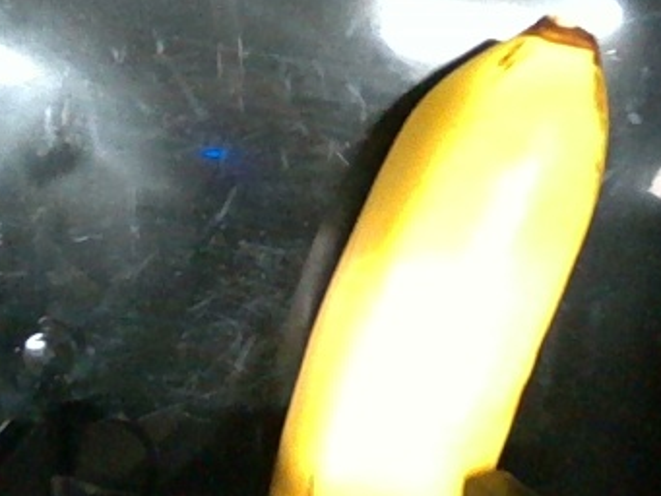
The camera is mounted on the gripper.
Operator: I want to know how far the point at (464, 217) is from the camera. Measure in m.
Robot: approximately 0.119 metres
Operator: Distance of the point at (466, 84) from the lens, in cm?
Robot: approximately 12.6 centimetres
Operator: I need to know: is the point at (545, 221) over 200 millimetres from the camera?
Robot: no
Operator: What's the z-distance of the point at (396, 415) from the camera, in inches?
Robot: approximately 4.7 inches
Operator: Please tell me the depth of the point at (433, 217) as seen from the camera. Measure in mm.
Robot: approximately 120 millimetres
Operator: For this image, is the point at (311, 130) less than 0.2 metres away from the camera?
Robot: yes
